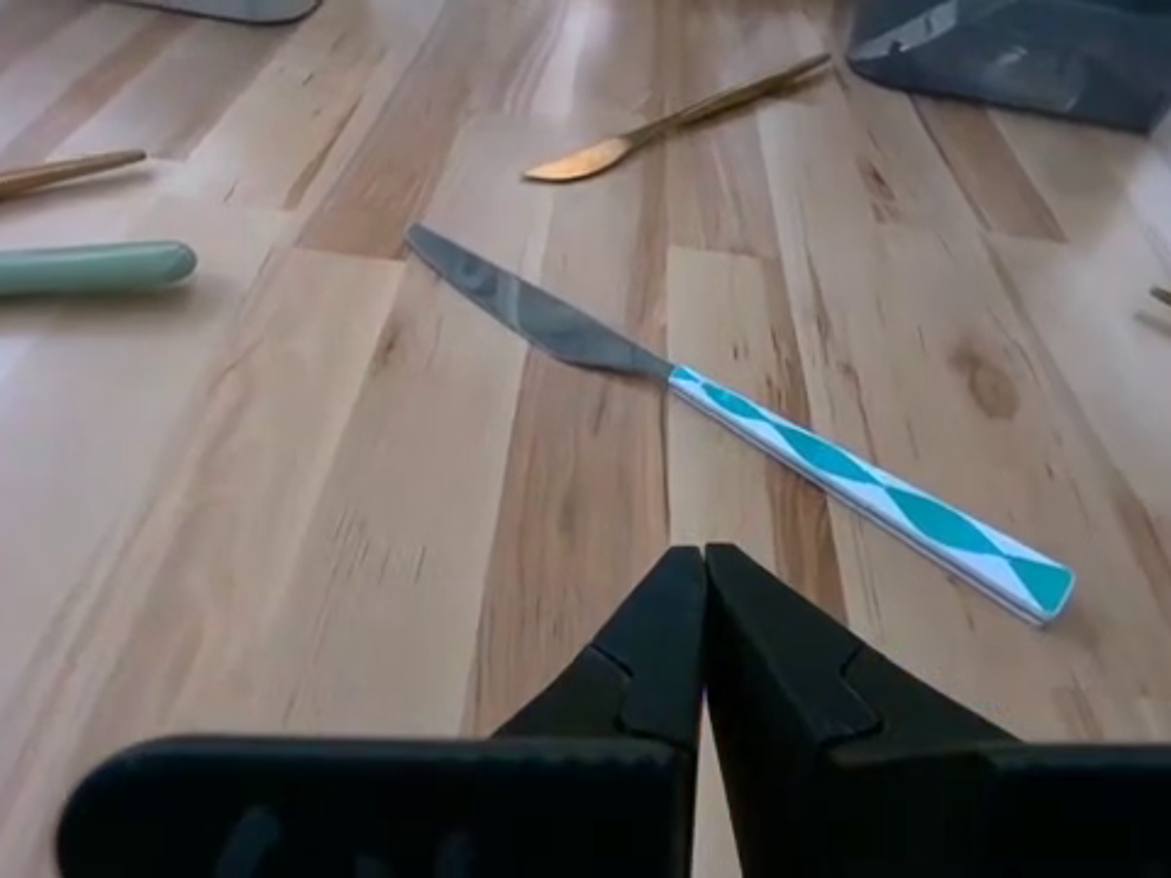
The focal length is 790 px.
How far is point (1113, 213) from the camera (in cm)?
36.1
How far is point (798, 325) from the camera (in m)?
0.271
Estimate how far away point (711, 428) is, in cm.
23.2
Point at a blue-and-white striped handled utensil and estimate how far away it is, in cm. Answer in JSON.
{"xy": [1013, 574], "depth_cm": 19.7}
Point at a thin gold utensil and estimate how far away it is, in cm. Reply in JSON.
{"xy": [608, 154], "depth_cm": 33.2}
